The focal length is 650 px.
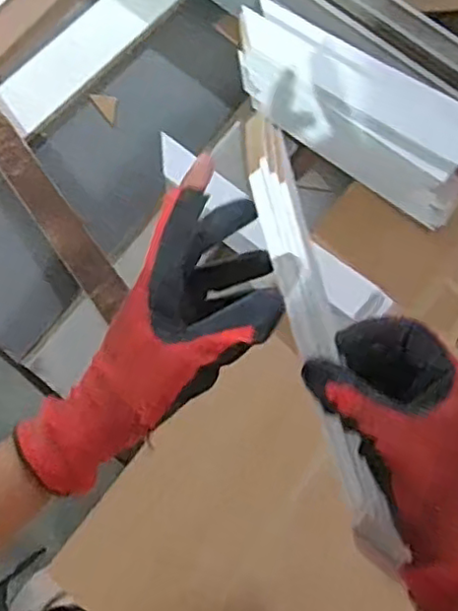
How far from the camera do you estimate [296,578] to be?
1.884 ft

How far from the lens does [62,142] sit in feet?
2.215

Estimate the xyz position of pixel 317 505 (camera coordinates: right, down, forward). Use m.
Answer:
(0.073, 0.167, 0.585)

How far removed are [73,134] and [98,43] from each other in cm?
11.6

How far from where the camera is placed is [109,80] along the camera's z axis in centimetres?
69.7

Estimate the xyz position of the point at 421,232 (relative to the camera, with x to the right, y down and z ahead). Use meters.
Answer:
(0.194, -0.079, 0.677)

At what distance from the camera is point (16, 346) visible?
0.634m

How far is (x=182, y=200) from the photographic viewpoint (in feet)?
1.232

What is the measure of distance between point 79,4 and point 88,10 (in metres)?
0.014

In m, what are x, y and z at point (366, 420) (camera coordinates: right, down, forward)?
(0.076, 0.062, 0.382)

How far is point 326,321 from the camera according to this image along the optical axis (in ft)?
1.335

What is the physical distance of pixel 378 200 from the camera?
2.238ft

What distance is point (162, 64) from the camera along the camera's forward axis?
70.0 centimetres

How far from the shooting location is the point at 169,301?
0.386m
